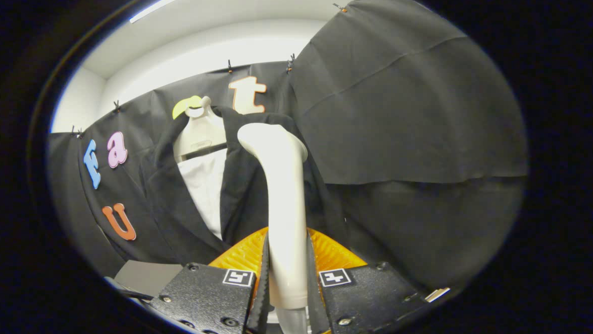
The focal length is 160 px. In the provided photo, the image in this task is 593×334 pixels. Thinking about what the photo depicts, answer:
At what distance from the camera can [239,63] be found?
77.3 cm

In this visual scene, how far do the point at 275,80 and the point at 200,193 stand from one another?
0.897m

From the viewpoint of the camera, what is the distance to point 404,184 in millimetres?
400

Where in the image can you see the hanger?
(200, 131)

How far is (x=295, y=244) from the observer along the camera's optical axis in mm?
108

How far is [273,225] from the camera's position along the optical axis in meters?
0.119

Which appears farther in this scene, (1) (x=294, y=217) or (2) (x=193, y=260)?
(2) (x=193, y=260)

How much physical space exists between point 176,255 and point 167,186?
0.205 m

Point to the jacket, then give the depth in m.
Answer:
(246, 191), 0.280 m

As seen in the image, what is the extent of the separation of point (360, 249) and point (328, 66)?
3.425 ft

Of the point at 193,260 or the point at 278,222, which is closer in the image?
the point at 278,222

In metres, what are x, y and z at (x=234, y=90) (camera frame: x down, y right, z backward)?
(-0.499, -0.352, -0.779)

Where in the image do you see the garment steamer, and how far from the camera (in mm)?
(282,191), 131 mm

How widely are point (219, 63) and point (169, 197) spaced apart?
0.978m

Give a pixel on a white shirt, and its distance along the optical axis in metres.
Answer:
(205,186), 0.278 metres

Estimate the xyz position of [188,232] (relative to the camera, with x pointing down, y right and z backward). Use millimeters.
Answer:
(154, -217, -246)

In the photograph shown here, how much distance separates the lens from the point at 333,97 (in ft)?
1.827

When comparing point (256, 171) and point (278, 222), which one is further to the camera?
point (256, 171)

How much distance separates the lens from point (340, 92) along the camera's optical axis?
1.700 feet

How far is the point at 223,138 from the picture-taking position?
30.8 cm

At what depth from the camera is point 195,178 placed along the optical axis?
0.274m
